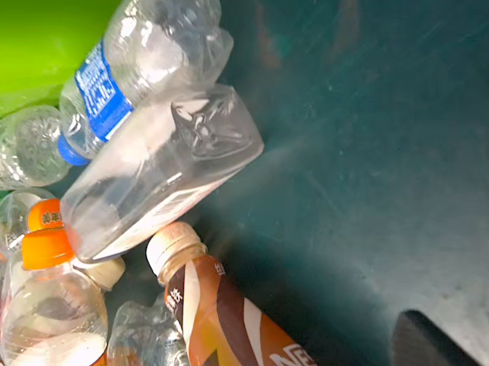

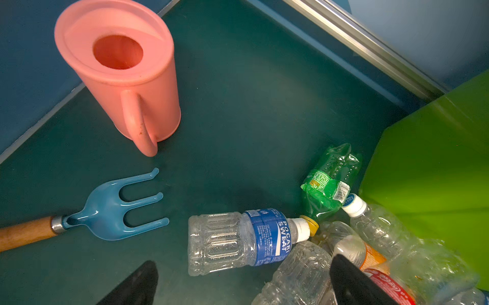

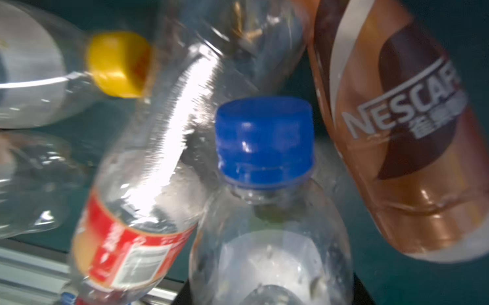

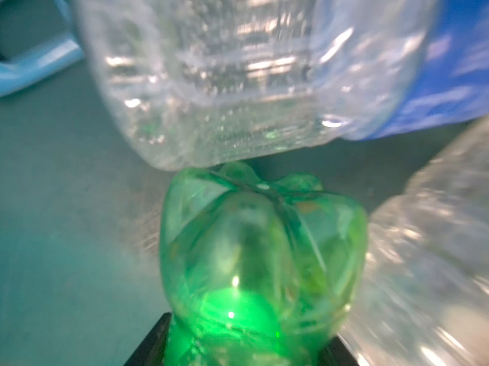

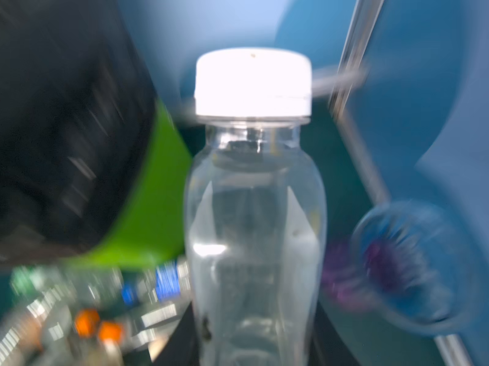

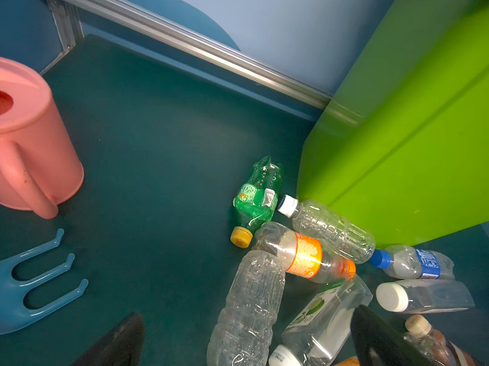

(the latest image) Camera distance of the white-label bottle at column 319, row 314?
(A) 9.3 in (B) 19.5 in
(A) 9.3 in
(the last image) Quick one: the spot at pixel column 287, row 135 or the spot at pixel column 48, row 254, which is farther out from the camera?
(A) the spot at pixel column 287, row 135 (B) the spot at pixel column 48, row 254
(A) the spot at pixel column 287, row 135
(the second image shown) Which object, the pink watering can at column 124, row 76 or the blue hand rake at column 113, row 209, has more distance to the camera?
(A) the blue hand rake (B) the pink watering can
(A) the blue hand rake
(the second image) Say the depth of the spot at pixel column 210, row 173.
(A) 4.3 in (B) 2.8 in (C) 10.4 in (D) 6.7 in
(C) 10.4 in
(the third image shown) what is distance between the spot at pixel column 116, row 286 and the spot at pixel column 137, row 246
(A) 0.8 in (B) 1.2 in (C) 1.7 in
(B) 1.2 in
